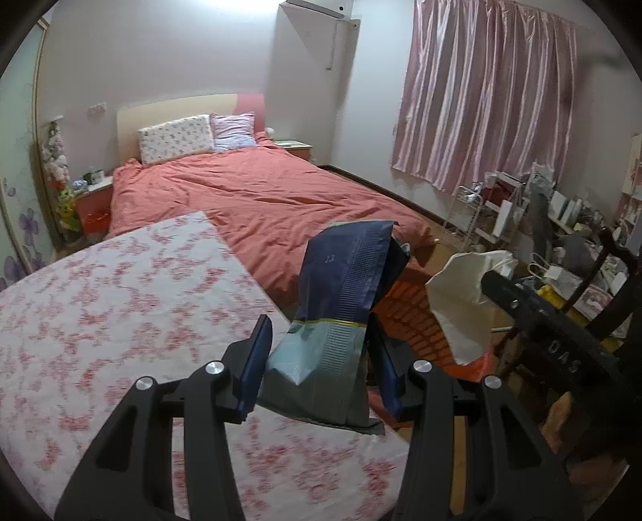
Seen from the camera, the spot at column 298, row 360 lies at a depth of 90 millimeters.
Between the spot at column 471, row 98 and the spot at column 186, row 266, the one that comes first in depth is the spot at column 186, row 266.
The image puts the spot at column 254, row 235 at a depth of 892 millimeters.
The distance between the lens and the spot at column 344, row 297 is 100 millimeters.
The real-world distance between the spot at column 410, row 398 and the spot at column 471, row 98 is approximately 2493 millimeters.
